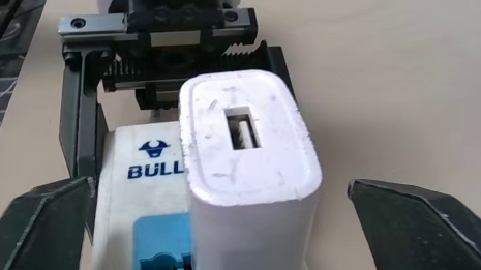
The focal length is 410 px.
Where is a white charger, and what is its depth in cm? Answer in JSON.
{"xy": [251, 204], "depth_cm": 8.1}
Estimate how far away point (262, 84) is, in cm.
10.5
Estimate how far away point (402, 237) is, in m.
0.081
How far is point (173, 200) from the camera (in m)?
0.135
